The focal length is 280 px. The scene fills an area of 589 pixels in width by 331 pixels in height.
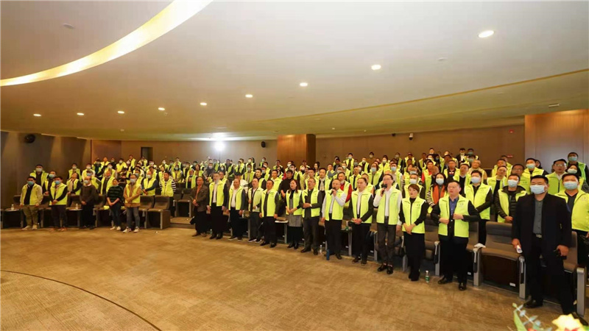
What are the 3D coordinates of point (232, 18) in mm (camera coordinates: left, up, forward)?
(756, 1793, 3391)

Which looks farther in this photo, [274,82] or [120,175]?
[120,175]

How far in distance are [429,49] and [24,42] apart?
233 inches

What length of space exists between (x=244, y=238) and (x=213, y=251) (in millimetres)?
1384

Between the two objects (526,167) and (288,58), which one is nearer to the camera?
(288,58)

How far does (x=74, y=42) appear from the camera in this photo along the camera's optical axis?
398 centimetres

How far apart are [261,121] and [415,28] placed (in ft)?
28.3

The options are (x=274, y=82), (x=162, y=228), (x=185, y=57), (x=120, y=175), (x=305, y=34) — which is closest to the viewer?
(x=305, y=34)

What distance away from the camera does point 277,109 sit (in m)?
9.17

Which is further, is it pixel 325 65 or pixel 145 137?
pixel 145 137

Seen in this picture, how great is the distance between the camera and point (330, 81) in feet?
19.9

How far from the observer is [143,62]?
4875mm

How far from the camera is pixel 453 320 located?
363 centimetres

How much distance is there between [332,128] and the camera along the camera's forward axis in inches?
551

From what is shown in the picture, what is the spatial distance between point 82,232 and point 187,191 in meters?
3.48

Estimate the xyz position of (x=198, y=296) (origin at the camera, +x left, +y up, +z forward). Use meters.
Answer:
(1.51, -2.05, 4.39)

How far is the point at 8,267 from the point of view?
577cm

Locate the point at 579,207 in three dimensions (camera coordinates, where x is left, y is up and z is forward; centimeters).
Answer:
(-473, -69, 464)

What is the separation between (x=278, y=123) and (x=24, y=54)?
343 inches

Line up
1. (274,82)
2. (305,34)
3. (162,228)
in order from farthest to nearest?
(162,228) > (274,82) > (305,34)

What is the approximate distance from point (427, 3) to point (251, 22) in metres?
2.05

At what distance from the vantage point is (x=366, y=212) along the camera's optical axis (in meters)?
5.88

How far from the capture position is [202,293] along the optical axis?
4461mm
